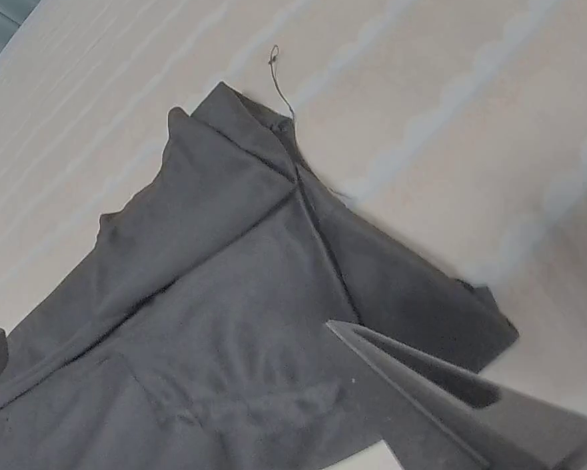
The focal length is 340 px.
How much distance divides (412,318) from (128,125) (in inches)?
11.76

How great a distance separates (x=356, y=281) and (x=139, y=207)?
6.96 inches

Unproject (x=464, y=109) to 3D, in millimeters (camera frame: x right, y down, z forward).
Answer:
(98, -63, 187)

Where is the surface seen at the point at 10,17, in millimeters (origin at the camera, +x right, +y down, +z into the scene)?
(-1191, -956, 963)

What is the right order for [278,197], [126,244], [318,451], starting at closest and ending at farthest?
1. [318,451]
2. [278,197]
3. [126,244]

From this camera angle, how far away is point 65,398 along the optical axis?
241 mm

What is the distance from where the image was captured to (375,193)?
199 millimetres

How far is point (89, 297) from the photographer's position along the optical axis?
0.256 metres

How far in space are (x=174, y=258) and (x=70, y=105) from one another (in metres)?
0.337

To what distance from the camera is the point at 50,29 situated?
0.575 metres

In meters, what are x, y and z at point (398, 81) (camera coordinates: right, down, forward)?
(0.069, -0.089, 0.207)

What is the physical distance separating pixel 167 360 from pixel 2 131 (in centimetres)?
65.7

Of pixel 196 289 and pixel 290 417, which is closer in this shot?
pixel 290 417

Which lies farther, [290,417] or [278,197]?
[278,197]

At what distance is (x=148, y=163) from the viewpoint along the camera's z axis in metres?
0.282

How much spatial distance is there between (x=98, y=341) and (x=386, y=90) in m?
0.272

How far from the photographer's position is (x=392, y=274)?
17.5cm

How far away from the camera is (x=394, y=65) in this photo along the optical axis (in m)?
0.210

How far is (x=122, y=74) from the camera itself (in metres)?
0.345

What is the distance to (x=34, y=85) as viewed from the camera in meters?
0.493

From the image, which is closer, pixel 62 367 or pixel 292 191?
pixel 292 191

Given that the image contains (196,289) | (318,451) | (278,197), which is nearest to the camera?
(318,451)

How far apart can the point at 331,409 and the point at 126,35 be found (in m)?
0.461
